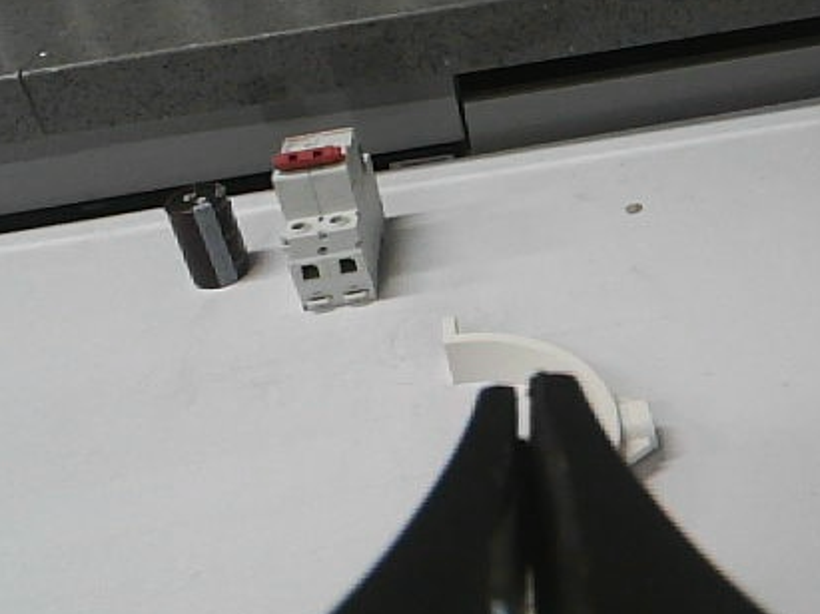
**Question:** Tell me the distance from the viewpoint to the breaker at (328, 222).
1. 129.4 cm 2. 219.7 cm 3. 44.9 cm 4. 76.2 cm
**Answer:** 3

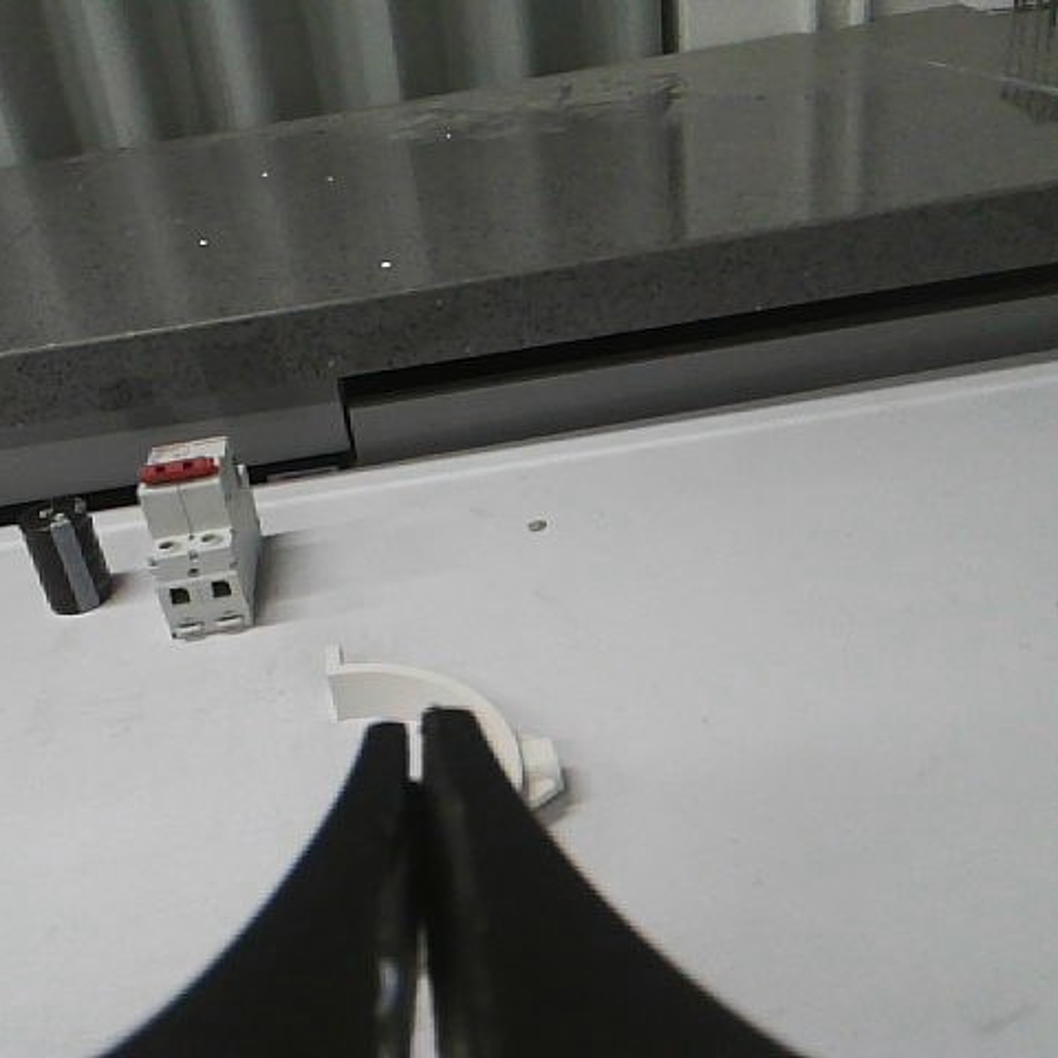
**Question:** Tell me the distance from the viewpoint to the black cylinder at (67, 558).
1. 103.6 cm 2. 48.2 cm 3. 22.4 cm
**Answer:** 2

